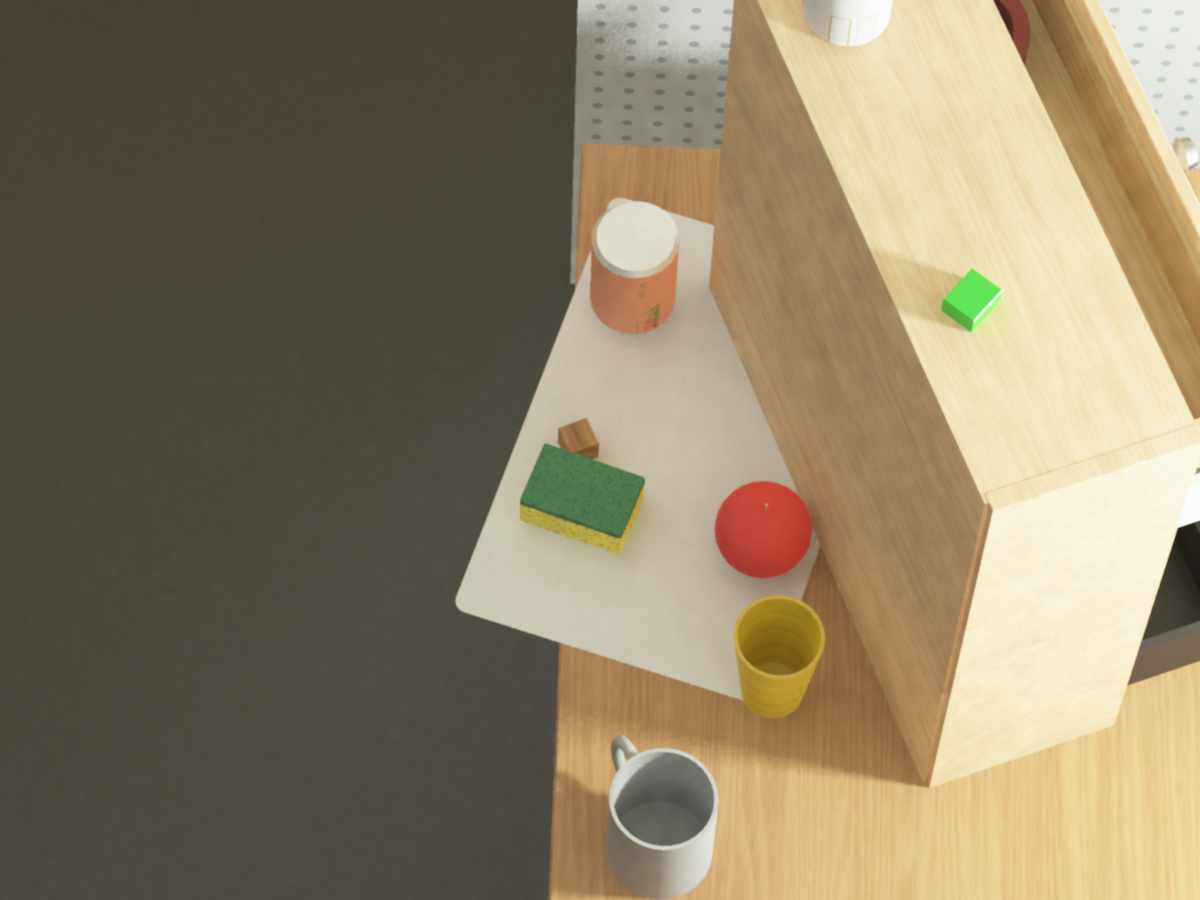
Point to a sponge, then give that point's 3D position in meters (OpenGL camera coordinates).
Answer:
(582,498), at (-0.015, -0.041, -3.646)

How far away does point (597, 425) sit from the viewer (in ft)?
12.204

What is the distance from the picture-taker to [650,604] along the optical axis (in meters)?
3.646

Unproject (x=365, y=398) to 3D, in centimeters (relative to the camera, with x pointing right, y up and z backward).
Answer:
(-24.5, 5.4, -454.3)

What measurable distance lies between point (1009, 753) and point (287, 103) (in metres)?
1.454

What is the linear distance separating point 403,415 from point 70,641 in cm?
42.2

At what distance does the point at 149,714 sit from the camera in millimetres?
4379

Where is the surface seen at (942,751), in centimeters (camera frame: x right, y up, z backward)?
(27.6, -24.3, -351.1)

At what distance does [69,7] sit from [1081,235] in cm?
183.1

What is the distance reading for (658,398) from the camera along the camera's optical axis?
3.732 metres

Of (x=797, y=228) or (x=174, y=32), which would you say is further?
(x=174, y=32)

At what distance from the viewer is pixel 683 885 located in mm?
3513

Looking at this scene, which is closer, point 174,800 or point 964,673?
point 964,673

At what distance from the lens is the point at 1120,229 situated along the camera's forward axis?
130.91 inches

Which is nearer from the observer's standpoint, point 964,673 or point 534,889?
point 964,673

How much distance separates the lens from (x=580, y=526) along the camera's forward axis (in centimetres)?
364.3

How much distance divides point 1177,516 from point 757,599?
1.670ft

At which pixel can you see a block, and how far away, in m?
(579,439), 3.684 m

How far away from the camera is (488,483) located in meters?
4.502
